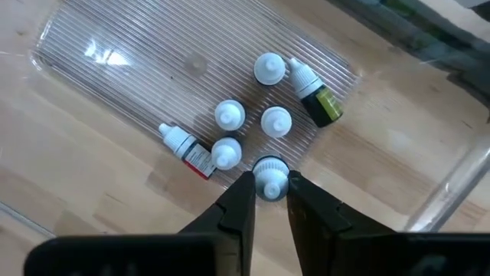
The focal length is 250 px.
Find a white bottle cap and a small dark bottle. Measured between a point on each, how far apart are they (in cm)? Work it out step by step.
White bottle cap: pixel (269, 67), depth ≈ 13.2 cm
Small dark bottle: pixel (314, 93), depth ≈ 15.4 cm
Difference in the image plane ≈ 3.1 cm
Depth difference = 15.4 - 13.2 = 2.2 cm
Straight-line distance = sqrt(difference in the image plane^2 + depth difference^2) = sqrt(3.1^2 + 2.2^2) = 3.8 cm
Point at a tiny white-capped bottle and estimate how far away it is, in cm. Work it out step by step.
Position in the image: (276, 121)
Edges: (261, 122), (292, 122)
Apparent size = 292 - 261 = 31 px
Real size ≈ 1.7 cm
Depth = focal length * real size / apparent size = 250 * 1.7 / 31 = 13.7 cm
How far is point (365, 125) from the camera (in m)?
0.175
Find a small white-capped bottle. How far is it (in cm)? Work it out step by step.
Position in the image: (189, 150)
Edges: (161, 124), (213, 171)
Apparent size = sqrt((213 - 161)^2 + (171 - 124)^2) = 70 px
Real size ≈ 4.8 cm
Depth = focal length * real size / apparent size = 250 * 4.8 / 70 = 17.1 cm
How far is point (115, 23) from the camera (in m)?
0.172
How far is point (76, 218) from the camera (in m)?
0.196
